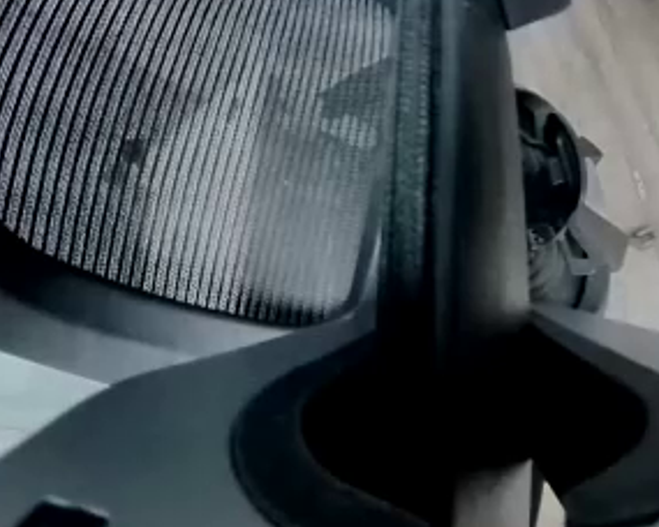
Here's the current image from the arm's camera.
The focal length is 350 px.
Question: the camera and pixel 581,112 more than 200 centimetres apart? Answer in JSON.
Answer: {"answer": false}

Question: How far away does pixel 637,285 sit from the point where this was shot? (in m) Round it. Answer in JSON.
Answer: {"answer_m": 0.72}

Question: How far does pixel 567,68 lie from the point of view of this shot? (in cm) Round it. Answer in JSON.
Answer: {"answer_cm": 83}

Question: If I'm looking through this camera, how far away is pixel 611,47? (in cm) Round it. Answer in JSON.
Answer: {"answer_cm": 71}

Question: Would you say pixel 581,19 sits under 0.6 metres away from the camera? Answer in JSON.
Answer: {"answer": false}

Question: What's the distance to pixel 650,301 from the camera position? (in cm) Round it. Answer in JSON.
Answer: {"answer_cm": 69}

